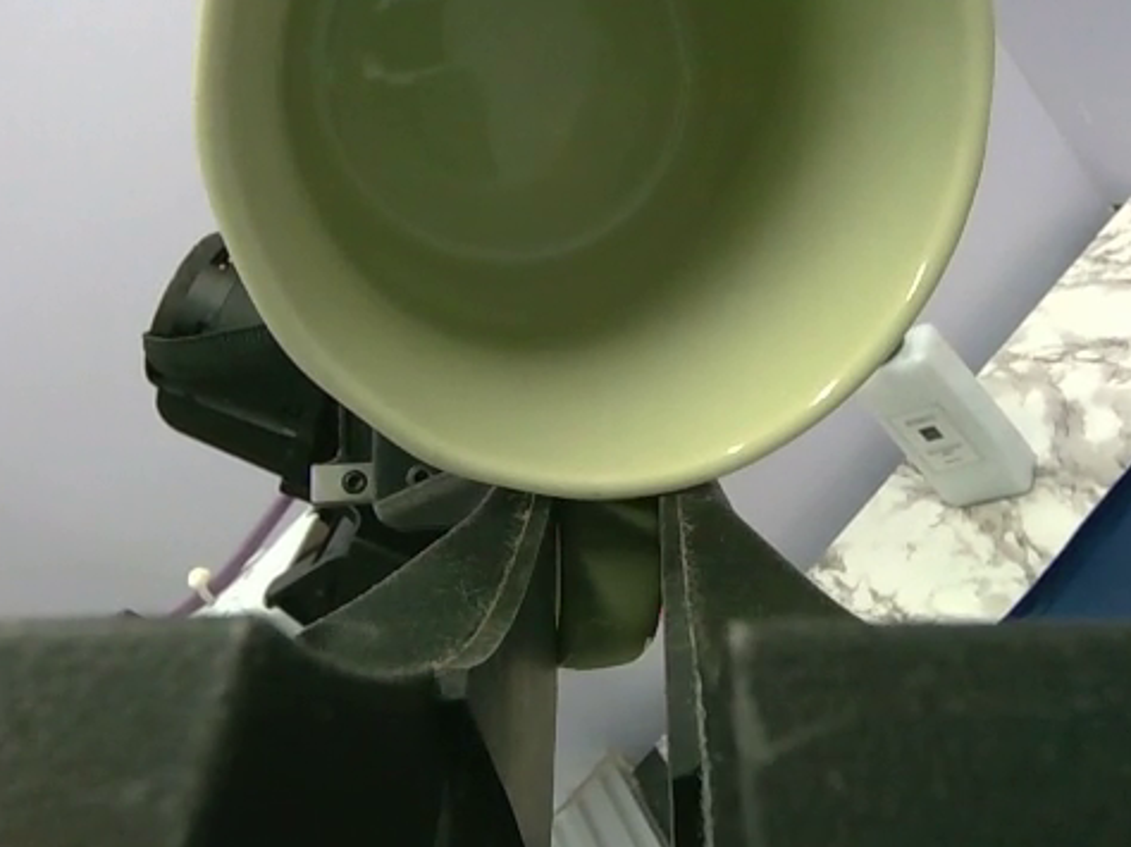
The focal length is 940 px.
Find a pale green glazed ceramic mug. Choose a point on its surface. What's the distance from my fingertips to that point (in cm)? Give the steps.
Where the fingertips would meet: pixel (617, 461), depth ≈ 14.9 cm
Pale green glazed ceramic mug: pixel (597, 56), depth ≈ 14.6 cm
Ahead = object depth - fingertip depth = 14.6 - 14.9 = -0.3 cm
Right of the fingertips ≈ -0.3 cm
Down from the fingertips ≈ -6.4 cm
Total distance = sqrt(ahead^2 + right^2 + down^2) = sqrt((-0.3)^2 + (-0.3)^2 + (-6.4)^2) = 6.4 cm
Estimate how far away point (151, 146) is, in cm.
66.2
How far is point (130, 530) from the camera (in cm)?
68.8
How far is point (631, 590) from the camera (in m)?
0.127
